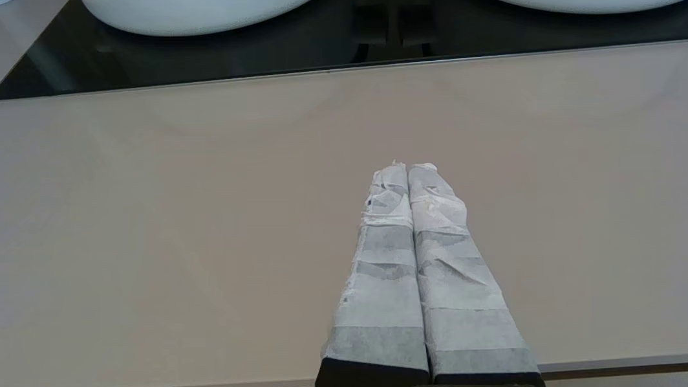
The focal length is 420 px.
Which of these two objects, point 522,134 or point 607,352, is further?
point 522,134

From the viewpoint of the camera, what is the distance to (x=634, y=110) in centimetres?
31.0

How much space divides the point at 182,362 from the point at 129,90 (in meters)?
0.278

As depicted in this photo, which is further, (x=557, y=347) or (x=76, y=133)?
(x=76, y=133)

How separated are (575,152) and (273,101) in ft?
0.802

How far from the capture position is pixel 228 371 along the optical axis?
225mm

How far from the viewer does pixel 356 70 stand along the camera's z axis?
1.253 ft

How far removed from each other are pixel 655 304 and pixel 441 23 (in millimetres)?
313

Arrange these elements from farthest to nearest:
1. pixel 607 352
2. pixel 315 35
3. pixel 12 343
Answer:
1. pixel 315 35
2. pixel 12 343
3. pixel 607 352

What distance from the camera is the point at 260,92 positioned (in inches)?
14.86

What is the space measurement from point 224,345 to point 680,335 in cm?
24.5

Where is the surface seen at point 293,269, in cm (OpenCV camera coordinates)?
(-3.1, 4.7, 26.0)

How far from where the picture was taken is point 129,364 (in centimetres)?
23.6

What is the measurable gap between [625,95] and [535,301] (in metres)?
0.207

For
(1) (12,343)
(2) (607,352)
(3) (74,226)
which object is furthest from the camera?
(3) (74,226)

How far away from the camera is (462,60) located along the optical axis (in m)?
0.374

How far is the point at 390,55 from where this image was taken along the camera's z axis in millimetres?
390

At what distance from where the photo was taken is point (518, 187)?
10.95 inches

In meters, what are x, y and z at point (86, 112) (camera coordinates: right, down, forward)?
(-0.230, -0.072, 0.391)

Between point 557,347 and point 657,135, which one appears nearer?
point 557,347

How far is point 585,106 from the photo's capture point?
31.9 centimetres

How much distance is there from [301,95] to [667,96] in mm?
298

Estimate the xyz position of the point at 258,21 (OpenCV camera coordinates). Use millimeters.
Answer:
(-87, -177, 443)
